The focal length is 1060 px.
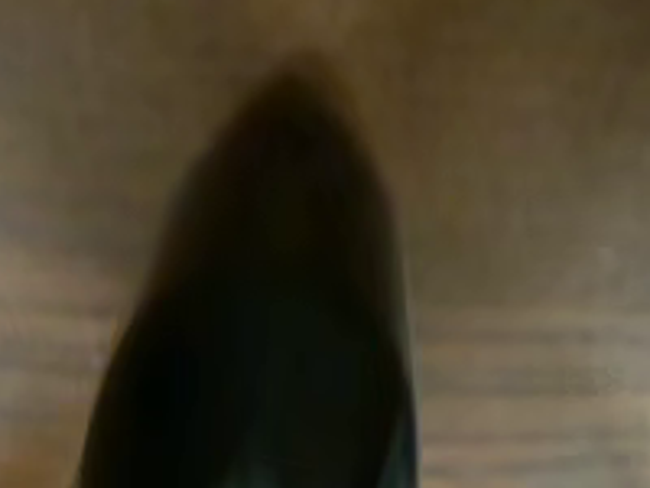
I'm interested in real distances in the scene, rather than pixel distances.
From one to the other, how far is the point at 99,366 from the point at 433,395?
5.4cm

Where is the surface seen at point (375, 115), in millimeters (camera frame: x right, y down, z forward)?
(7, -18, 150)

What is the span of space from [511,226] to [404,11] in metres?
0.035

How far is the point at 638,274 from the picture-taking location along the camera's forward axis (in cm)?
15.9

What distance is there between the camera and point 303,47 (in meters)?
0.147

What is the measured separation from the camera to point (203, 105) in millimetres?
151

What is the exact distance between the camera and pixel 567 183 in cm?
15.4

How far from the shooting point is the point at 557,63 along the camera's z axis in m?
0.147

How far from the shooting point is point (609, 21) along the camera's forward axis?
14.4 cm

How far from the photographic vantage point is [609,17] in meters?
0.144

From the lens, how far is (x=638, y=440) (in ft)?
0.563

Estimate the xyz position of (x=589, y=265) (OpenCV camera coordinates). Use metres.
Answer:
(0.040, 0.003, 0.159)

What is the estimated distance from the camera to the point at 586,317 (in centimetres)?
16.2

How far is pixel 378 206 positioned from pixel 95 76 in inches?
1.74

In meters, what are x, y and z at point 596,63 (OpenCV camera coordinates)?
(0.037, -0.024, 0.146)

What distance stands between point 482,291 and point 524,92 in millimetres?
31

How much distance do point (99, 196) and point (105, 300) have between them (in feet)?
0.057
